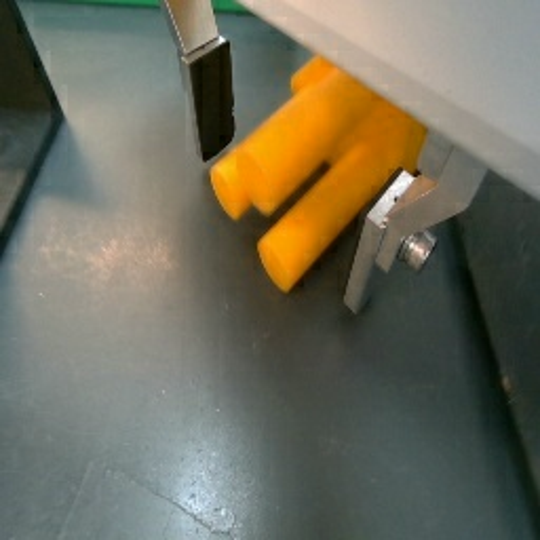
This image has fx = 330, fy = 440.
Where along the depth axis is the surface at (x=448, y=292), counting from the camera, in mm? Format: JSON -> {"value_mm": 139}
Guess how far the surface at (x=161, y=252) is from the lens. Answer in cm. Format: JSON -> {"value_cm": 14.8}
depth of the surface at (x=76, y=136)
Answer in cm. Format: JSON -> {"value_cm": 18.3}
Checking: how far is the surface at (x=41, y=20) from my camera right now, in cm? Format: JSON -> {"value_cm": 23.9}
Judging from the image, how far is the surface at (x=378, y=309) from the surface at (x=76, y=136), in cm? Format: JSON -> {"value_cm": 17.4}
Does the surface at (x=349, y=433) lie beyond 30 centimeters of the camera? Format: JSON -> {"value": false}
